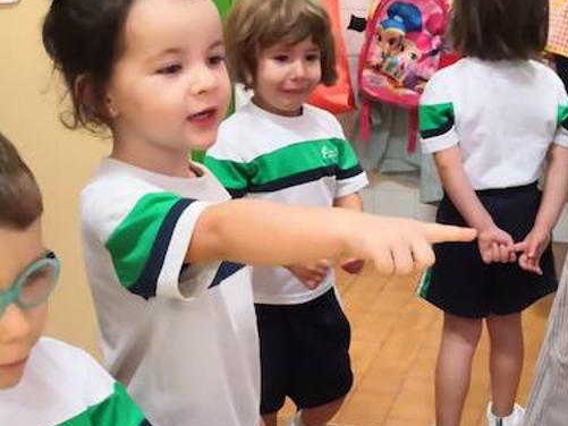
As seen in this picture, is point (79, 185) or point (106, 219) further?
point (79, 185)

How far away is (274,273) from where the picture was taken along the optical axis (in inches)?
81.4

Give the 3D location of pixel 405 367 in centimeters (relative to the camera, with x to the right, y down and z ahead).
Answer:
(38, 48, 310)

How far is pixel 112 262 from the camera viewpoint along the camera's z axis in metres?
1.24

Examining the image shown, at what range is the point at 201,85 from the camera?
1.30 m

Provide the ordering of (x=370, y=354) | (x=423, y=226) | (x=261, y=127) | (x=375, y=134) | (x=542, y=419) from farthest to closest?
(x=375, y=134) > (x=370, y=354) > (x=261, y=127) > (x=542, y=419) > (x=423, y=226)

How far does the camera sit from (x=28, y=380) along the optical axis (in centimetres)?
103

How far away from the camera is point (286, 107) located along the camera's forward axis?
210 centimetres

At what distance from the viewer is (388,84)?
12.5 feet

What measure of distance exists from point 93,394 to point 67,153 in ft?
5.45

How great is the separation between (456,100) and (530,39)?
0.21 metres

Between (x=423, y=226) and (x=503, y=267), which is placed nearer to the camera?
(x=423, y=226)

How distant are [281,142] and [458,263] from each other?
565 millimetres

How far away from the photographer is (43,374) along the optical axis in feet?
3.42

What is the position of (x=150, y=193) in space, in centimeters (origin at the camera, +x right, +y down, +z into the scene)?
(-15, -2, 119)

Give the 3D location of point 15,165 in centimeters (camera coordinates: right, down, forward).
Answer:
(-25, -4, 100)

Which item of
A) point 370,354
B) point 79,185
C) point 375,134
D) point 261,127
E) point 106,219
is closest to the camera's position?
point 106,219

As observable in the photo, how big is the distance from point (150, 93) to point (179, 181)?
124 mm

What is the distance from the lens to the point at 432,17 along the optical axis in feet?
12.1

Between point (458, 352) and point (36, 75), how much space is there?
4.14ft

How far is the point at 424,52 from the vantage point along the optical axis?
146 inches

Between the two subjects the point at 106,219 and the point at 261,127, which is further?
the point at 261,127

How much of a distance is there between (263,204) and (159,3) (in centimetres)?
37
